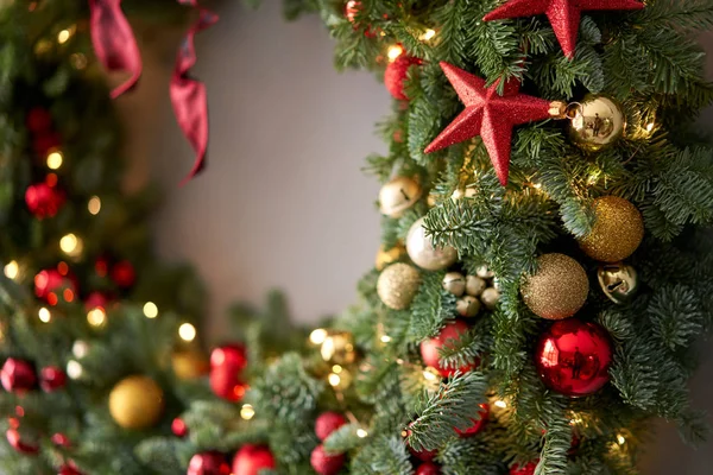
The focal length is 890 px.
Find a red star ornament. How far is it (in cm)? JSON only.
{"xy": [488, 116], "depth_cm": 69.7}
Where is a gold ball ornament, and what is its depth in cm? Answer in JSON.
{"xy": [613, 230], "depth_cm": 71.4}
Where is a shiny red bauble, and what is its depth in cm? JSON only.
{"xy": [574, 358], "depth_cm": 70.9}
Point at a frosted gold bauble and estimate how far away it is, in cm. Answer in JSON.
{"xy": [555, 287], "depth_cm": 71.0}
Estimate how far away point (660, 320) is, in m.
0.740
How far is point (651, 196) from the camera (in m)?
0.726
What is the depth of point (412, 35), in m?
0.756
